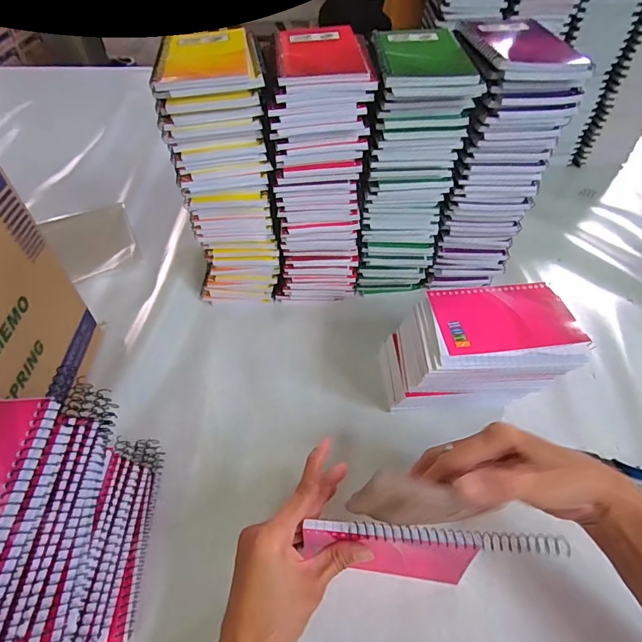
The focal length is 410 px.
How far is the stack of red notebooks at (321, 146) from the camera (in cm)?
48.7
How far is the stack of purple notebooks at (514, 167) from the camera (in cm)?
50.0
